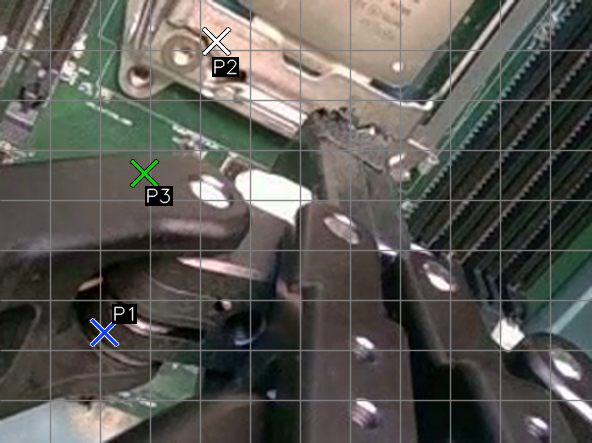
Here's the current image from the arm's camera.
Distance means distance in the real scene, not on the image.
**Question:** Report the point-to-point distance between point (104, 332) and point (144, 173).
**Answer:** about 2.0 cm

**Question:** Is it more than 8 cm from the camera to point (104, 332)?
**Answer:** yes

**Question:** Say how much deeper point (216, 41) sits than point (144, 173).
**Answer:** about 7.1 cm

